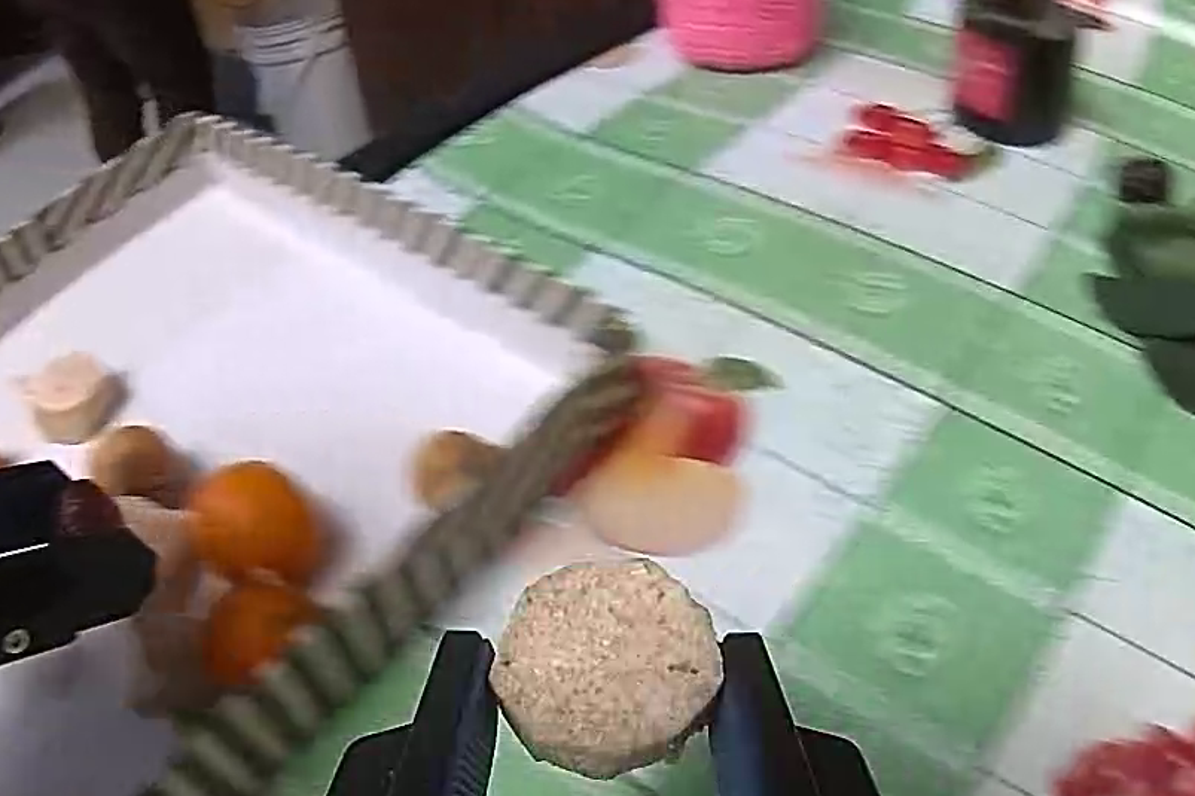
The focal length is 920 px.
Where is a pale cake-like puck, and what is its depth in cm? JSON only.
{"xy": [609, 658], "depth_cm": 11.2}
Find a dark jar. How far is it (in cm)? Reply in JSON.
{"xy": [1014, 46], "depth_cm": 31.9}
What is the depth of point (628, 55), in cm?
43.2
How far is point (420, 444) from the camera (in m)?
0.23
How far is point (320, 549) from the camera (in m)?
0.23
